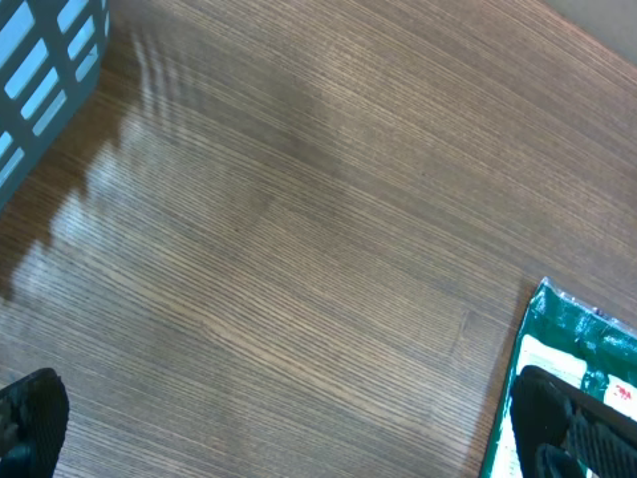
Operator: Give the depth of the spot at x=248, y=57 relative to the camera. [m] Roughly is fine. Digits only.
Robot: 0.30
Operator: Would you say the spot at x=48, y=132 is behind the spot at x=158, y=44, depth-wise, from the camera's view? (Y/N)
Robot: N
Operator: How much depth separates the spot at x=547, y=417 from the spot at x=256, y=243? [m] Roughly is fine. Digits only.
Robot: 0.20
Operator: Quick one: depth of the spot at x=230, y=438? [m] Roughly is fine. Digits only.
Robot: 0.26
Operator: What distance is there between the spot at x=248, y=57 and the spot at x=548, y=400? [m] Roughly is fine. Digits only.
Robot: 0.29
Operator: Could you tell me how far apart the spot at x=230, y=438 and the spot at x=48, y=132 really are? [m] Roughly is fine. Digits only.
Robot: 0.21
